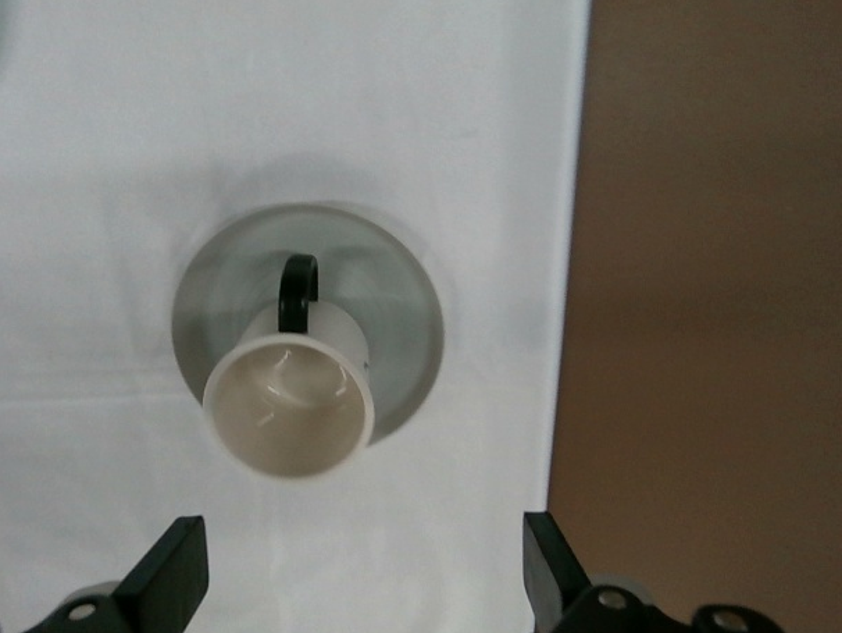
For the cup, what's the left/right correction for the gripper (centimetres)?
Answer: Left: 6.9 centimeters.
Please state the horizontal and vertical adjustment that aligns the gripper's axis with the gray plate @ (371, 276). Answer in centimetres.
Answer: Left: 0.7 centimeters and up: 7.1 centimeters.
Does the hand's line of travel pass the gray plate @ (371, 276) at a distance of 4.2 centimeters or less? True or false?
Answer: False.
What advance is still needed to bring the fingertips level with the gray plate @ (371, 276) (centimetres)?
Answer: 20.3 centimeters.
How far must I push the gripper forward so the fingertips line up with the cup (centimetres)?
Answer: 22.6 centimeters.
